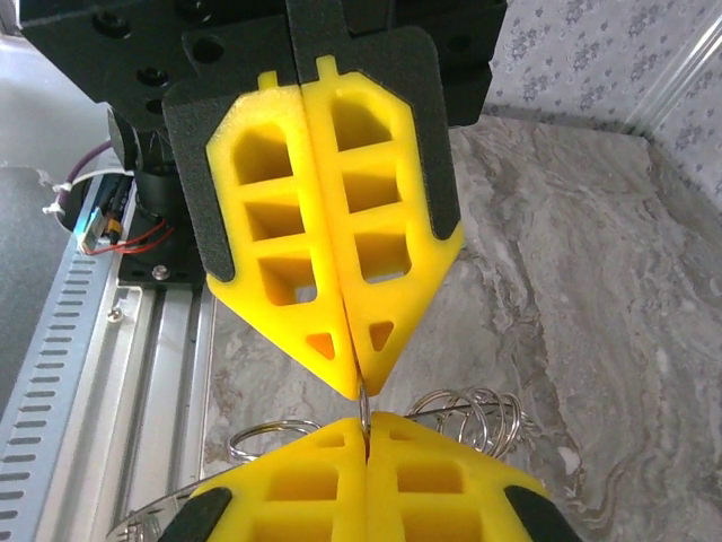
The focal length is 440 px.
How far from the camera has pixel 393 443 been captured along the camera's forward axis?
0.078 metres

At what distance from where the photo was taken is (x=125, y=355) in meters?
0.338

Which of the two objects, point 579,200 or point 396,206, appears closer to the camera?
point 396,206

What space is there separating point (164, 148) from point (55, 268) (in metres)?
0.151

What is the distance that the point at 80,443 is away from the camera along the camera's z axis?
0.295 m

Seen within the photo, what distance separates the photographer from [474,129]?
26.28 inches

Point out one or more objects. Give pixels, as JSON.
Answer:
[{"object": "ring", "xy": [269, 434]}]

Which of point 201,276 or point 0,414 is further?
point 201,276

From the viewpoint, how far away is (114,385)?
0.322 m

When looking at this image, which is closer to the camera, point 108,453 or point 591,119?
point 108,453

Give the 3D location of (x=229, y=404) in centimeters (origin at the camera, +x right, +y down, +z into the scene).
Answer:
(-10.0, 10.1, 33.2)

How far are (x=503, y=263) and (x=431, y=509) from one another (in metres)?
0.463

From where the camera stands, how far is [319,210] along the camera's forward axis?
8.2 centimetres

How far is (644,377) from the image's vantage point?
43.5 cm

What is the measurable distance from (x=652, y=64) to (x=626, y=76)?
41 mm

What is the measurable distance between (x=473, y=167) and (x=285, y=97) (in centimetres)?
55.7

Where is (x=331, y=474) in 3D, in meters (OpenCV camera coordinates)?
(-0.005, 0.032, 0.070)

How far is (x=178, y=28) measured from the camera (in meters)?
0.088
